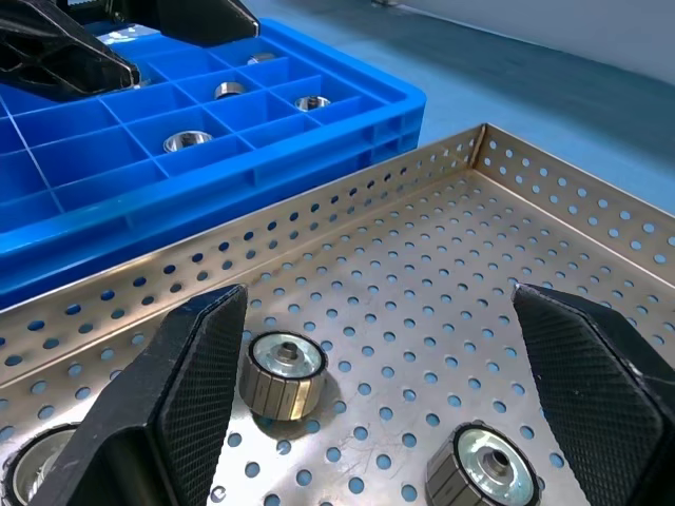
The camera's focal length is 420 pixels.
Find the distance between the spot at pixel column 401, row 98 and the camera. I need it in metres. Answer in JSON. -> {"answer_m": 0.300}
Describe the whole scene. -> A perforated metal tray holds a few short, ribbed metal cylinders, with black gripper fingers reaching in from the left and right. Behind it is a blue plastic bin split into compartments, some holding metal rings. Another black gripper-like part is visible at the top left, and the surface beyond is blue.
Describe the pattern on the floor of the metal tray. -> The tray's floor is covered in rows of small round holes.
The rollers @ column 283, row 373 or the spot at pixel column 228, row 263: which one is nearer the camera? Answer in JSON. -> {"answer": "rollers @ column 283, row 373"}
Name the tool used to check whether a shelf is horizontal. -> A spirit level
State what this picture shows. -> A black gripper is held over a perforated metal tray containing short metal cylinders, beside a blue divided bin.
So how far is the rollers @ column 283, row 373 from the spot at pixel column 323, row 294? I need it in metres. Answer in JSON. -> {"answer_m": 0.071}
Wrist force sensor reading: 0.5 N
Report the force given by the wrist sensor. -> 0.5 N
